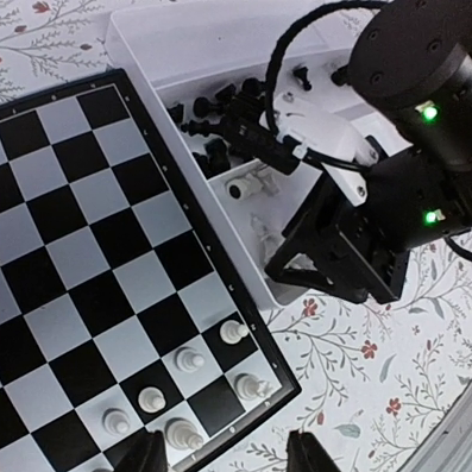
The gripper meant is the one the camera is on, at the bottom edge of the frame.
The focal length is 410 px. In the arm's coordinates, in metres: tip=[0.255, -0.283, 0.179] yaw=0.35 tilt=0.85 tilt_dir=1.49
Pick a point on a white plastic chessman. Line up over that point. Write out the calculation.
White plastic chessman: at (183, 436)
Spot straight below the gripper: (120, 399)
Error right in the image ≈ 0.038 m
Error up in the image ≈ -0.022 m
Image right, in the arm's axes = (cos(yaw), sin(yaw)) = (cos(0.35), sin(0.35)) = (0.939, 0.343)
Image up, in the arm's axes = (-sin(yaw), cos(yaw)) = (-0.343, 0.939)
Move = error right × image right + error up × image up = 0.038 × (0.939, 0.343) + (-0.022) × (-0.343, 0.939) = (0.043, -0.008) m
Target = tip + move = (0.255, -0.283) + (0.043, -0.008) = (0.298, -0.291) m
Length of the move = √(0.043² + (-0.008)²) = 0.044 m
Lined up already (within 0.02 m)? 0.044 ≥ 0.02, so no
